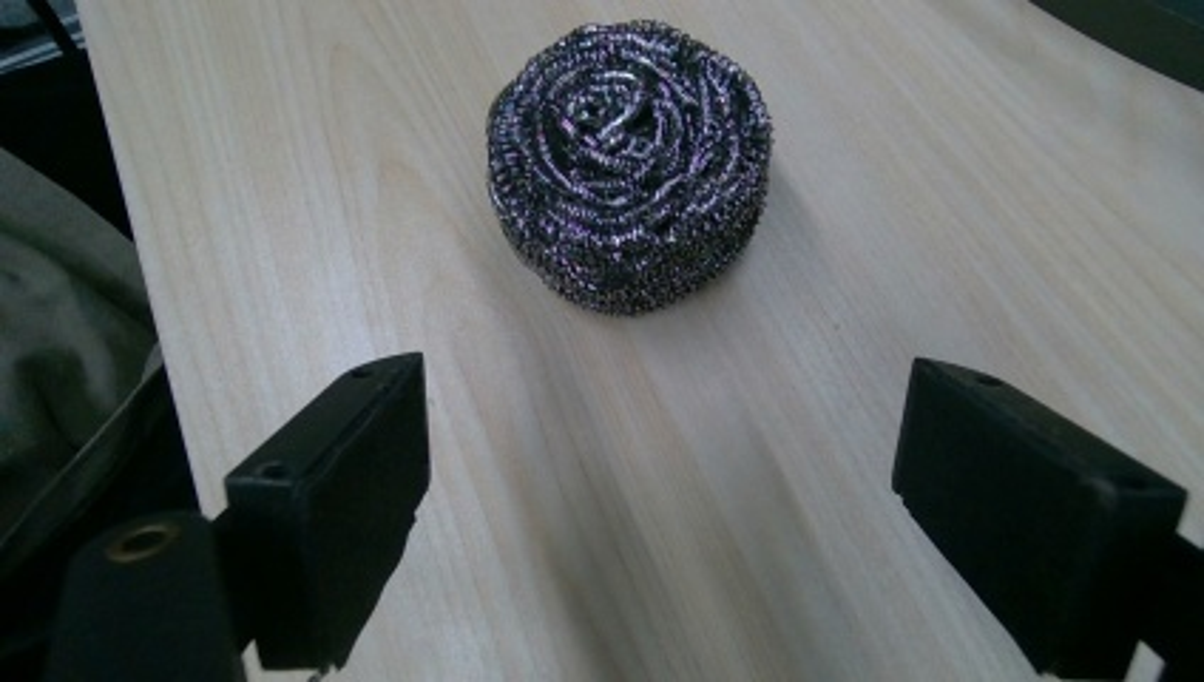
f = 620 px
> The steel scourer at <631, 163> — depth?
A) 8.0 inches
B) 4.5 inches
B
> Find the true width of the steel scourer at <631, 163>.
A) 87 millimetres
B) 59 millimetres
B
